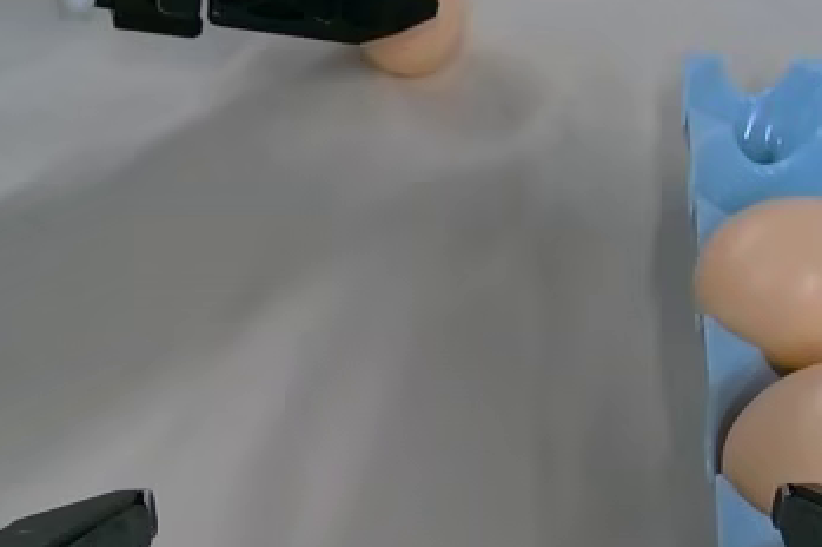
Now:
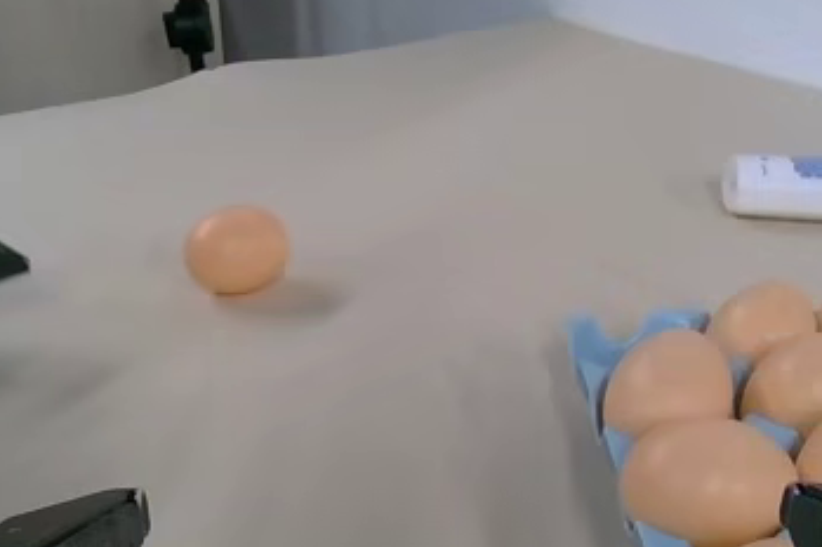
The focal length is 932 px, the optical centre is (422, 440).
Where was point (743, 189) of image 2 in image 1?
out of view
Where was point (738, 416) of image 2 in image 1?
out of view
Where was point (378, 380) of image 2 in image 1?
[456, 110]
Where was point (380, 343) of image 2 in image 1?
[469, 65]
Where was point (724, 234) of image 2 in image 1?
out of view
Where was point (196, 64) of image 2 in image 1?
out of view
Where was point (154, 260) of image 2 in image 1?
out of view
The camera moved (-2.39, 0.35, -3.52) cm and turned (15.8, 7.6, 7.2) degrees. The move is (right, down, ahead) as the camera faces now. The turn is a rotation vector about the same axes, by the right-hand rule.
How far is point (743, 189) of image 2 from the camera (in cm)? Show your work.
Match in image 1: out of view, so can't triangulate
Estimated depth ≈ 52.4 cm
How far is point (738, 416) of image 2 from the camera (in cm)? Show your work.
Match in image 1: out of view, so can't triangulate
Estimated depth ≈ 32.8 cm
